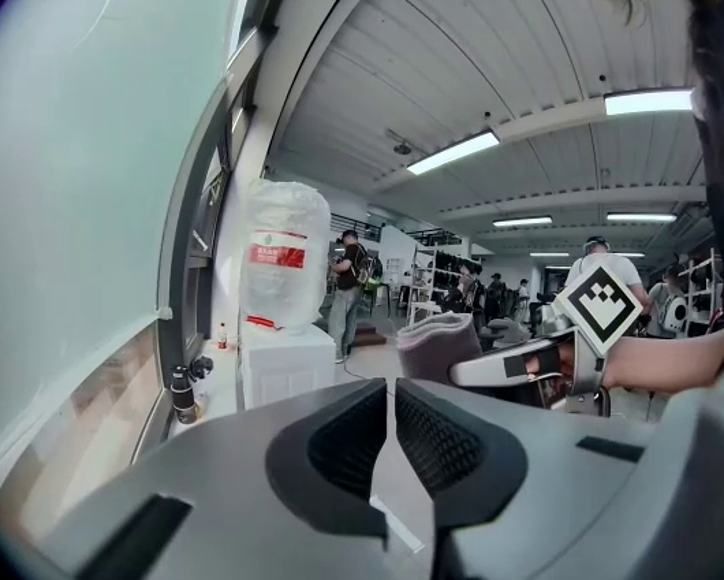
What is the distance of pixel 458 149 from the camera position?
1703 mm

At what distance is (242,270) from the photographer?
24.67 inches

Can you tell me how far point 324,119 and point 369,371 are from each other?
3.094 metres

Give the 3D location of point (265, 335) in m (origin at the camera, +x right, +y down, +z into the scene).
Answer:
(-0.300, 0.143, 0.622)

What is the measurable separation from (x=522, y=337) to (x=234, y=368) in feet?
9.151

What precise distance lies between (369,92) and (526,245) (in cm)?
482.8

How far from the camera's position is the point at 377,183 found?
3392mm

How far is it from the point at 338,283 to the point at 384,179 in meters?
2.095

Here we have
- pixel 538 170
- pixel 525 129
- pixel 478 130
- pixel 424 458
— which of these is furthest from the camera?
pixel 538 170

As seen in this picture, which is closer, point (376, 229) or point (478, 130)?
point (478, 130)

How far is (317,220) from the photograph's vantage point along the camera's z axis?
2.066 feet

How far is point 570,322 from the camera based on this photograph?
0.128 meters

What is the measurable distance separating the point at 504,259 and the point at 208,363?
583.9 centimetres

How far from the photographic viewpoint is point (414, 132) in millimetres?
2038

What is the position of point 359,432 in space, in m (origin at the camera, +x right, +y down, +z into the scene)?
(-0.002, 0.065, 0.085)

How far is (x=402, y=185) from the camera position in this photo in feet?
11.070

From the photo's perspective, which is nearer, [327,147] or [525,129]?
[525,129]

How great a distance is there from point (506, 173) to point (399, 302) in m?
3.306

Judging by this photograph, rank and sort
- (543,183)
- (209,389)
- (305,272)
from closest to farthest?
(305,272) < (209,389) < (543,183)

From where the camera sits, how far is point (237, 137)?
5.078 feet

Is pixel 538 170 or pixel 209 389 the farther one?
pixel 538 170

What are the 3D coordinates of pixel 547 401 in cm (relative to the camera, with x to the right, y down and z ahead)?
(17.3, 11.3, 14.1)

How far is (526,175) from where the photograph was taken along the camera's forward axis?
2.220 m
